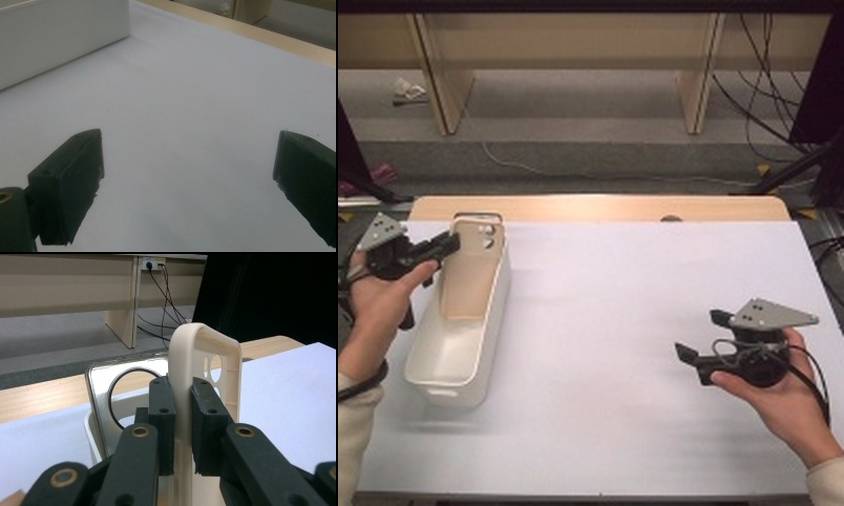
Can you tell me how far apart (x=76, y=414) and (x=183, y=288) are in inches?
63.35

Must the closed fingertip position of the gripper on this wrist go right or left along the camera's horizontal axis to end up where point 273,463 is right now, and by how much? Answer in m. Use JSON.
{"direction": "right", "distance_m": 0.021}

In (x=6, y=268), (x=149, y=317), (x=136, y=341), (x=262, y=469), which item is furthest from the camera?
(x=149, y=317)

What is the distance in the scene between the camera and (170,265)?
5.087 ft

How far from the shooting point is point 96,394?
15.9 cm

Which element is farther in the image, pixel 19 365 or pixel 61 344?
pixel 61 344

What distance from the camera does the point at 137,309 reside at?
1626 millimetres

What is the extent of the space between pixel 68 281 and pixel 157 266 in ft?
1.880

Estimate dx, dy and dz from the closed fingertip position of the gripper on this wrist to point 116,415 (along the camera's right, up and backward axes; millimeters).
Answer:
(-47, -21, -71)

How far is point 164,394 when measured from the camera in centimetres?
9.3

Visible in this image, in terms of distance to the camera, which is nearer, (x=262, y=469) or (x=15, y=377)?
(x=262, y=469)

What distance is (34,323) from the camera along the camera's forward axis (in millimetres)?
1964

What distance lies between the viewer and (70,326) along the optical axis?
6.544 feet

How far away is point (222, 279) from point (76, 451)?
54.50 inches

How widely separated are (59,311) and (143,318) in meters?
0.968

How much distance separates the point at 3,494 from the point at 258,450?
0.780ft

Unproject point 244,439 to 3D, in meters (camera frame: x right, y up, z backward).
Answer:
(0.023, -0.018, -0.069)

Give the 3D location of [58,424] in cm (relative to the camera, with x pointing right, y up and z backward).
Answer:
(-13.4, -5.5, -27.2)

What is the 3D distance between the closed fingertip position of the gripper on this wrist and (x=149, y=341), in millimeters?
1849

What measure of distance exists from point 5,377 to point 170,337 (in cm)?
127.1

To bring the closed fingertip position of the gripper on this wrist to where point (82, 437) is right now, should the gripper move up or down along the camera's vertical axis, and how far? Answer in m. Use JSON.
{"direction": "down", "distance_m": 0.059}

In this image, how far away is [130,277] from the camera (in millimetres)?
1492

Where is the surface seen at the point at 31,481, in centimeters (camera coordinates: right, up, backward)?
(-13.2, -9.8, -21.4)

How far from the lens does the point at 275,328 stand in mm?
1273

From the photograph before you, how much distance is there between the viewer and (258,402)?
36.3cm

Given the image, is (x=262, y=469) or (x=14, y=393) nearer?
(x=262, y=469)

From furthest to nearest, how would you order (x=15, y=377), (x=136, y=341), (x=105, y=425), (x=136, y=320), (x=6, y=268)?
(x=136, y=341)
(x=136, y=320)
(x=15, y=377)
(x=6, y=268)
(x=105, y=425)
